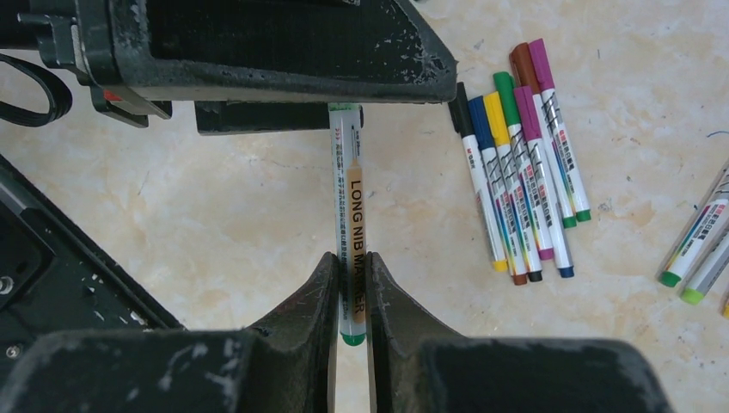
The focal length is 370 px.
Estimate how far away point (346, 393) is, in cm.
26.2
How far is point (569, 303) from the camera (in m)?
0.261
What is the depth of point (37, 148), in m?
0.301
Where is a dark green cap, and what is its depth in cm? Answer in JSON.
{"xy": [502, 77], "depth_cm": 27.3}
